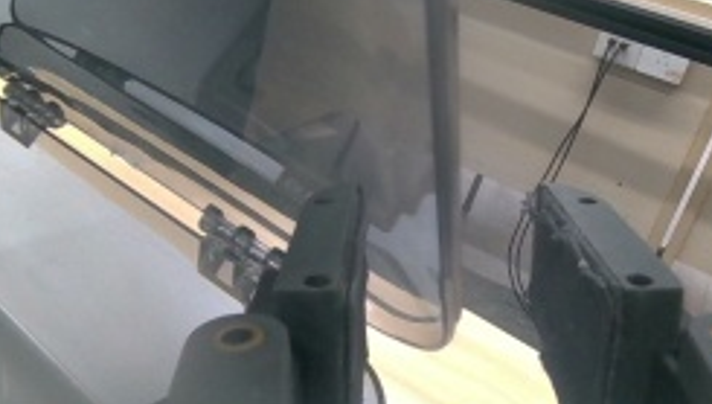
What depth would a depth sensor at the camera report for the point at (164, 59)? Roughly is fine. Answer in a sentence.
I'd say 15 cm.
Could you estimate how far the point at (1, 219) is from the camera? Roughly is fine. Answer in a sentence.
It's roughly 25 cm from the lens.
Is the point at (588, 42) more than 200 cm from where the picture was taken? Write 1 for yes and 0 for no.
0
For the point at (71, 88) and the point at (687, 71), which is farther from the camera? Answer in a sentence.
The point at (687, 71) sits farther back.
